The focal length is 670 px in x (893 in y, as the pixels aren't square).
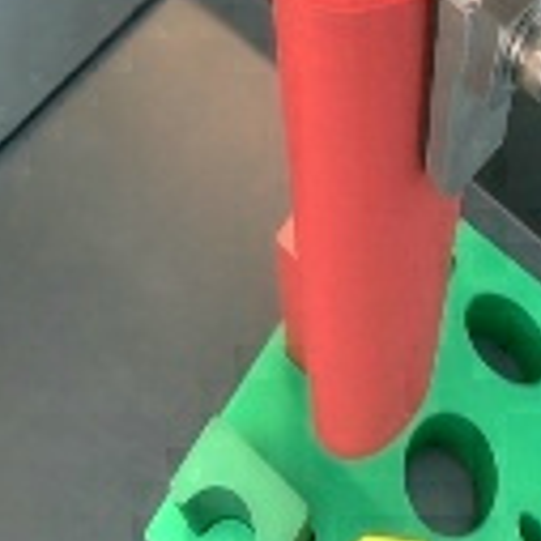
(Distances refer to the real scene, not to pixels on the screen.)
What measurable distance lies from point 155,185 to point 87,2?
13.4 cm

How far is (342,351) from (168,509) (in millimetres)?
219

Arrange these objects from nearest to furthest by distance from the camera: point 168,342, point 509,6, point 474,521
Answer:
point 509,6 → point 474,521 → point 168,342

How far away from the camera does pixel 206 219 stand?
0.49 metres

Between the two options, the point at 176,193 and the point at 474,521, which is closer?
the point at 474,521

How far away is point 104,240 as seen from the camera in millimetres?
492

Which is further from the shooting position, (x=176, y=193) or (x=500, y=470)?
(x=176, y=193)

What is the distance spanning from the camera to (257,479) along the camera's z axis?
1.067 ft

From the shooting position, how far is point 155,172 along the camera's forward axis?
0.51 meters

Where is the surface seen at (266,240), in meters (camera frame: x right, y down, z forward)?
(-0.002, -0.017, 0.483)

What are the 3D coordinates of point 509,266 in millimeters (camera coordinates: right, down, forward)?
(152, -2, 409)

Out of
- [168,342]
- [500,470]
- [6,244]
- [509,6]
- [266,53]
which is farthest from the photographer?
[266,53]

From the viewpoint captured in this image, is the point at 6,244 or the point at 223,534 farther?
the point at 6,244

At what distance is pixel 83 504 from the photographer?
0.43 metres

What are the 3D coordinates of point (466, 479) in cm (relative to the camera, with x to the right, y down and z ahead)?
(12.3, 9.8, 41.1)

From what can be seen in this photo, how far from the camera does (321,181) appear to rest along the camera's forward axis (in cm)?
14.1

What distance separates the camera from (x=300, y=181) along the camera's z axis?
0.15m

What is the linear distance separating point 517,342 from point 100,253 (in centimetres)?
29.2

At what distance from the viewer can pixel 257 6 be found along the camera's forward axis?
561mm

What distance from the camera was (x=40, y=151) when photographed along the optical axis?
1.712 ft

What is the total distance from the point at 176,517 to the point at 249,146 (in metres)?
0.22

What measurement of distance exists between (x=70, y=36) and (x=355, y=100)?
1.525 ft

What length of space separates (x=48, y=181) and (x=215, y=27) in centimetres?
16.0
